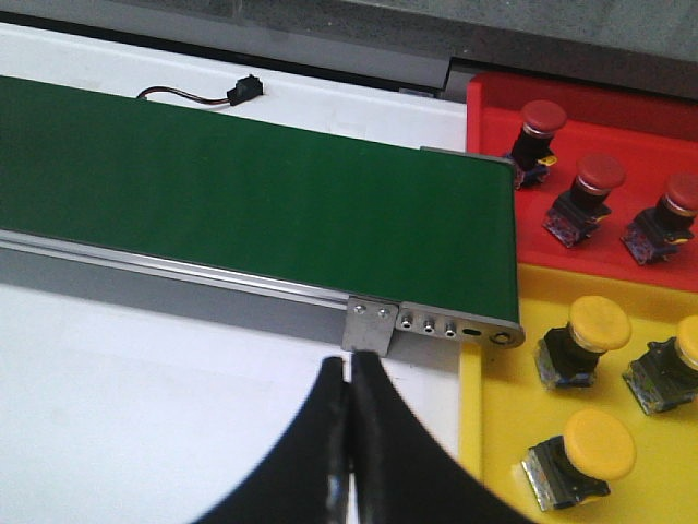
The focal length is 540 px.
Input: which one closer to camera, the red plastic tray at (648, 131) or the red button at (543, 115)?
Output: the red button
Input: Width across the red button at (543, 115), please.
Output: roughly 3.6 cm
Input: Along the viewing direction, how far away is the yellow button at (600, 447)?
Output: roughly 28.6 cm
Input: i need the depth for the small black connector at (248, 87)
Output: roughly 56.0 cm
